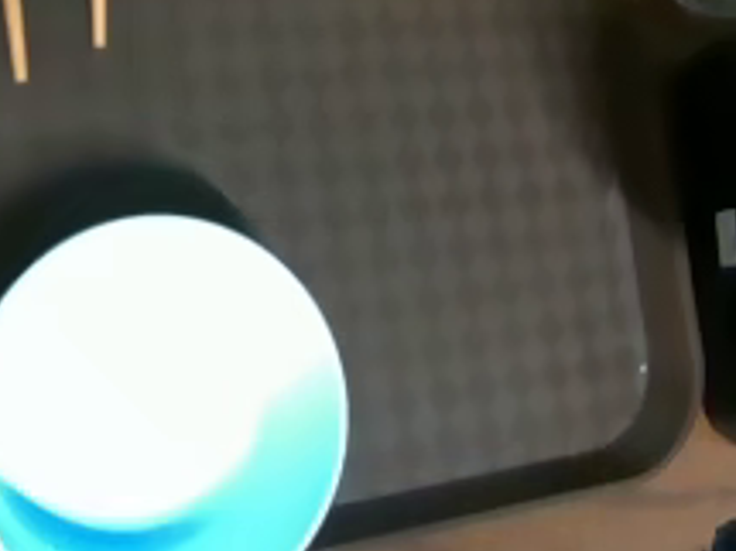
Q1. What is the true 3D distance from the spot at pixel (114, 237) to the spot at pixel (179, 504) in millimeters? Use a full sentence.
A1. The actual distance between the spot at pixel (114, 237) and the spot at pixel (179, 504) is close to 98 millimetres.

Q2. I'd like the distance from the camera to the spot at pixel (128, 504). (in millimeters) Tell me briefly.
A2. The depth of the spot at pixel (128, 504) is 362 millimetres.

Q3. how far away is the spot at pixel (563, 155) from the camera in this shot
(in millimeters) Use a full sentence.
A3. As far as I can tell, the spot at pixel (563, 155) is 467 millimetres from the camera.

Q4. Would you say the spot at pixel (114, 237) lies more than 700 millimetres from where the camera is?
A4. Nope.

